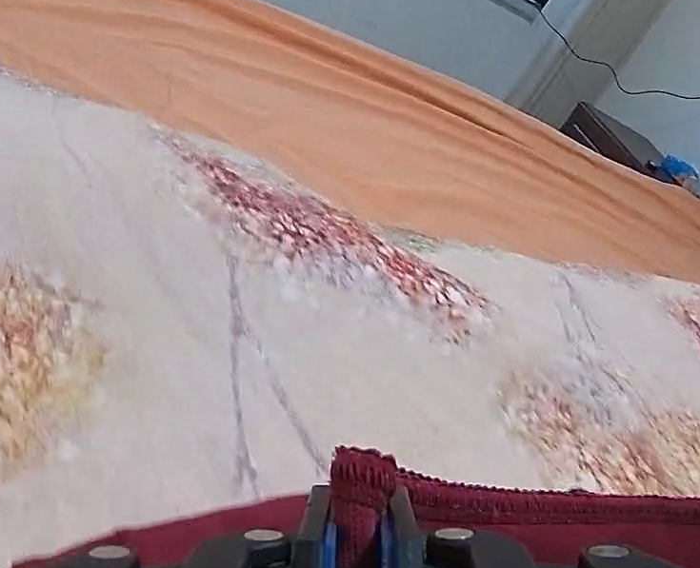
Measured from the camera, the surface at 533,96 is one hundred four inches away.
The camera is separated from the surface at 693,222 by sixty-four inches.
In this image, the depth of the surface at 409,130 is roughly forty-two inches.
